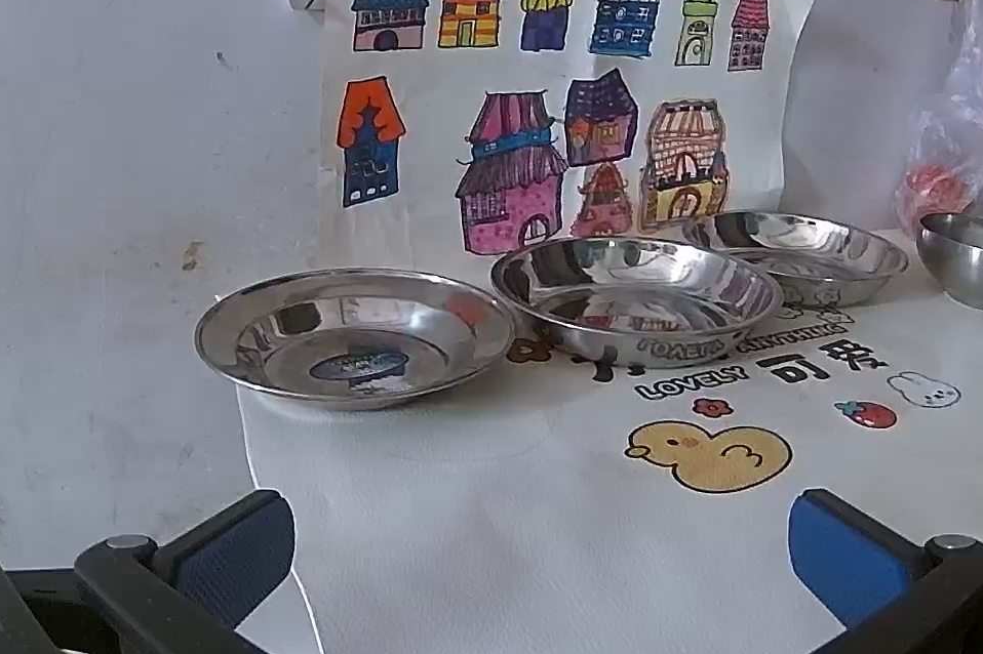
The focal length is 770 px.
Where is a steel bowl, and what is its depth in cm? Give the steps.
Location: (347, 339)
Edge pixels: (195, 340), (511, 340)
Size in pixels = 511 - 195 = 316 px
Real size ~ 15.2 cm
Depth = focal length * real size / size in pixels = 770 * 15.2 / 316 = 37.0 cm
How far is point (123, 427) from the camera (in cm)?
45.0
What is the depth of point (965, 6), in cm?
65.6
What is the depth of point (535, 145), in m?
0.512
